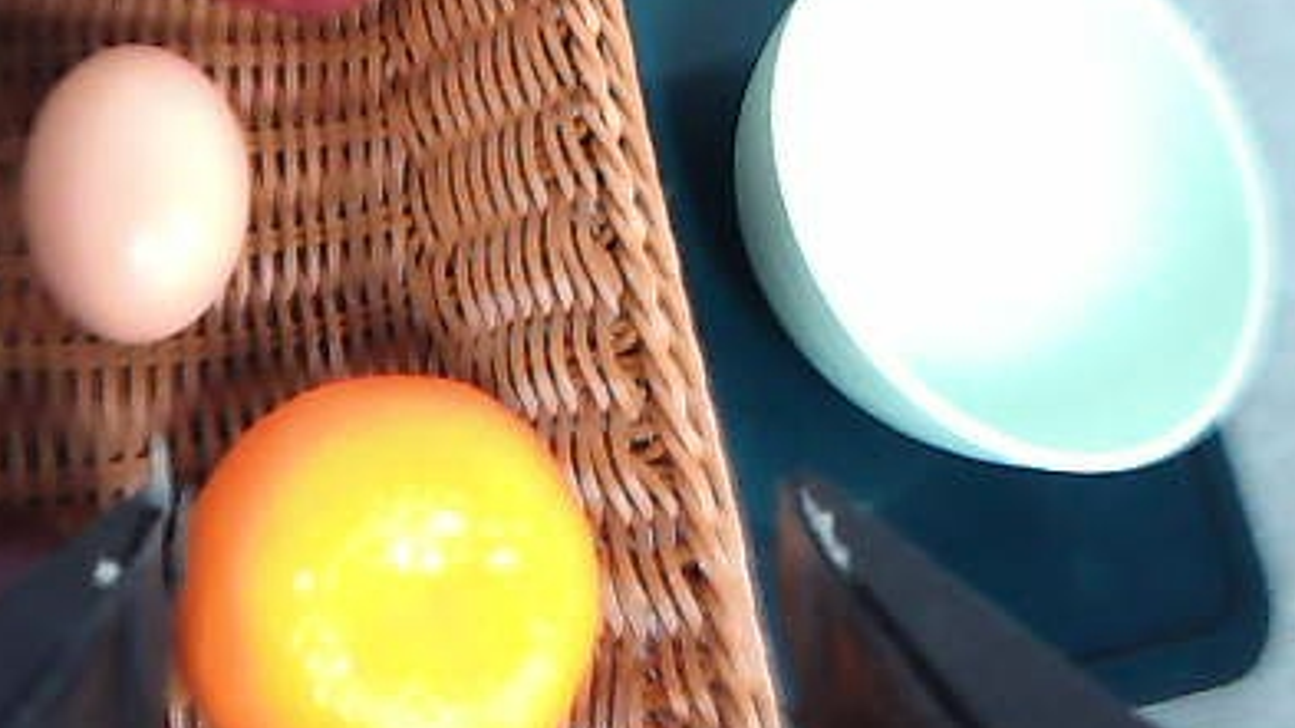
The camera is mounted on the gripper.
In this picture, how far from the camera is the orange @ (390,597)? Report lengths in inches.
10.0 inches
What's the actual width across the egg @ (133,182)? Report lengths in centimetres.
4.3 centimetres
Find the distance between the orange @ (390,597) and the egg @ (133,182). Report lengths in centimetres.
9.1 centimetres
